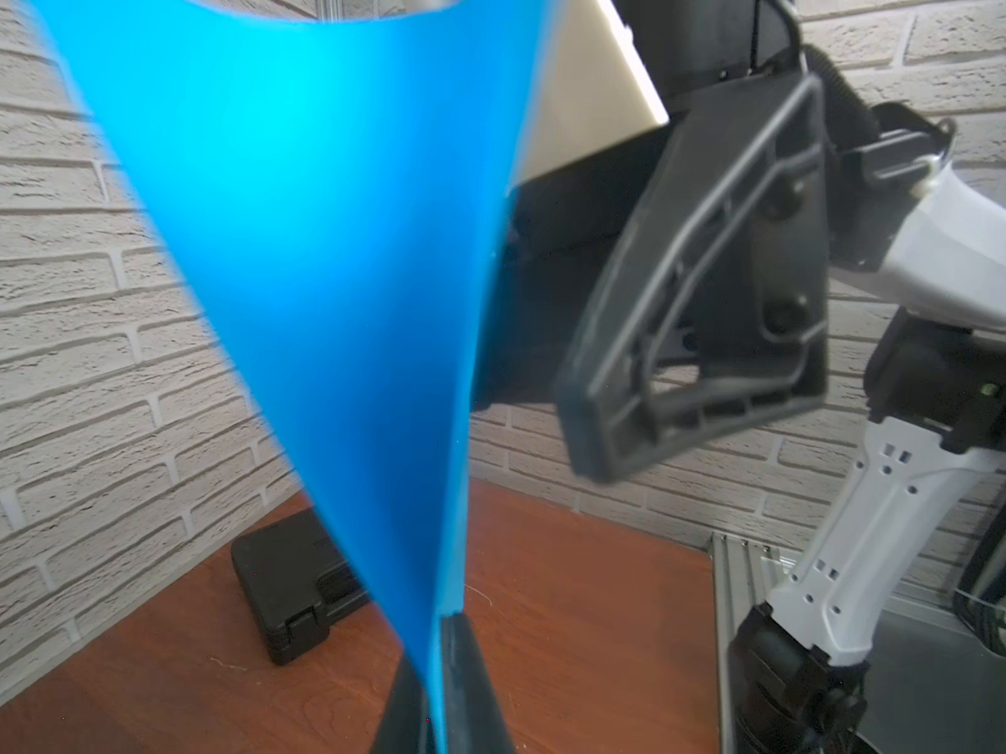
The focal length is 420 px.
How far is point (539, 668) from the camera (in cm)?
50.9
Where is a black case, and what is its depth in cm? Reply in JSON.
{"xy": [292, 589], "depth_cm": 53.8}
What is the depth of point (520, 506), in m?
0.767
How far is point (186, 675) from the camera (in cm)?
49.6
